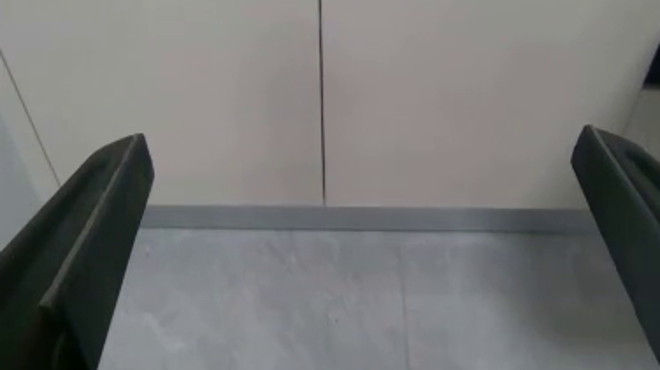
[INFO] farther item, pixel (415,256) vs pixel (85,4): pixel (415,256)
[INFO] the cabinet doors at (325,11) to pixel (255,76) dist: 11.8 centimeters
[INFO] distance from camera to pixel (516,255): 90.5 centimeters
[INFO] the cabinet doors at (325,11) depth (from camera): 61.2 centimeters
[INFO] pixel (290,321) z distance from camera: 82.9 centimeters
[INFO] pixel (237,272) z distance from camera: 89.4 centimeters
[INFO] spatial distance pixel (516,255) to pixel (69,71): 69.1 centimeters
